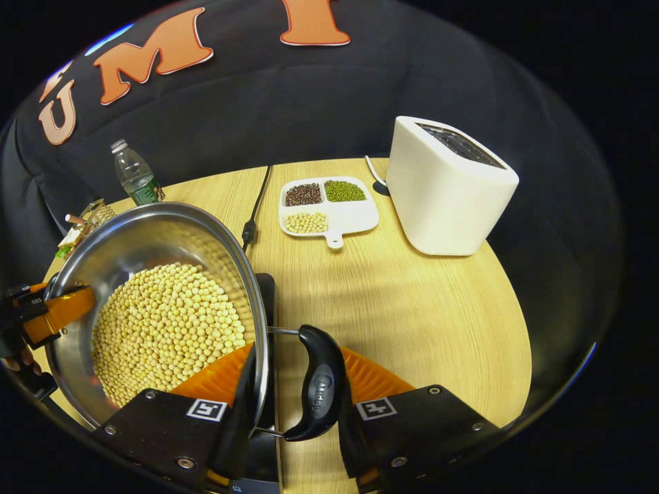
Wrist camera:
What's the camera depth reading for the spot at pixel 362,385?
a. 80 millimetres
b. 56 millimetres
a
What is the depth value of the spot at pixel 163,409?
a. 42 millimetres
b. 23 millimetres
a
Less than 210 millimetres between the lens and the spot at pixel 322,353?
a. No
b. Yes
b
